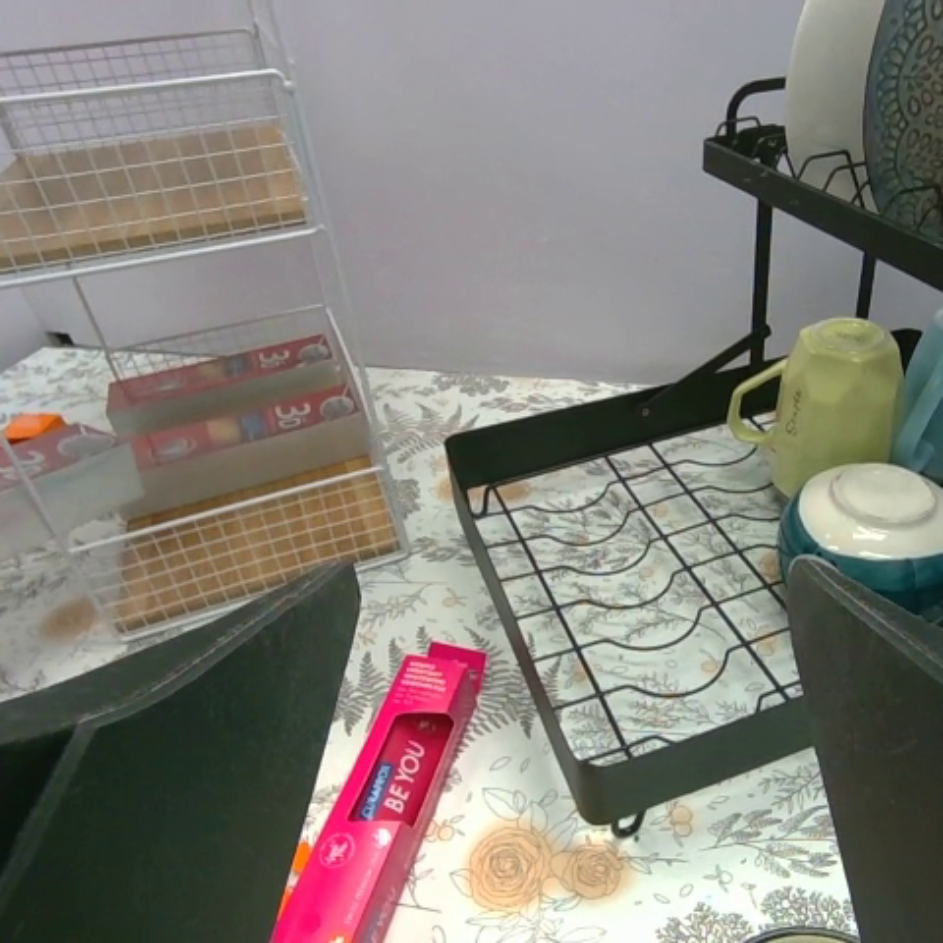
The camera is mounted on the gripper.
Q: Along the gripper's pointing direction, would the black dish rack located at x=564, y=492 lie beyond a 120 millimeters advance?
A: yes
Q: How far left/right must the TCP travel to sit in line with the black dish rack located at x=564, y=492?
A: I'd say 9 millimeters left.
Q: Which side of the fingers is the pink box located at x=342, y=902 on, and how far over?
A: Looks like 99 millimeters left.
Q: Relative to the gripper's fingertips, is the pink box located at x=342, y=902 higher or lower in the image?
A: In the image, the pink box located at x=342, y=902 appears lower than the gripper's fingertips.
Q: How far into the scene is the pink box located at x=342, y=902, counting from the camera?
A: 329 millimeters or so.
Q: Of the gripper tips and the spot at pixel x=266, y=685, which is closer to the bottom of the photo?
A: The spot at pixel x=266, y=685 is closer to the bottom edge than the gripper tips.
